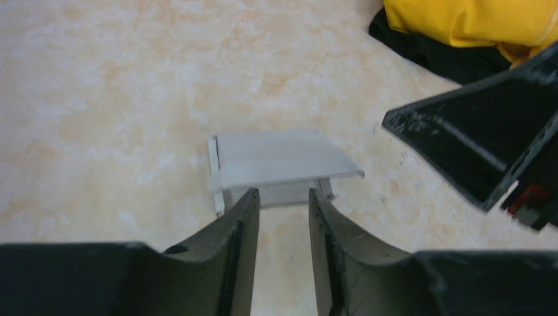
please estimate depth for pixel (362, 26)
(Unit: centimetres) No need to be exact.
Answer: 48 cm
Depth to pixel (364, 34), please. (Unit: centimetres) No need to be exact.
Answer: 47 cm
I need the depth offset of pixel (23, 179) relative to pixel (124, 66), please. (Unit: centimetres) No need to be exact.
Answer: -7 cm
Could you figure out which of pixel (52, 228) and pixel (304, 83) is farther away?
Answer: pixel (304, 83)
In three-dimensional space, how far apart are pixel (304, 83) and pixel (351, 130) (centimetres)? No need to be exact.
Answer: 9 cm
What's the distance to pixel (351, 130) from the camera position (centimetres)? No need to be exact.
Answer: 38 cm
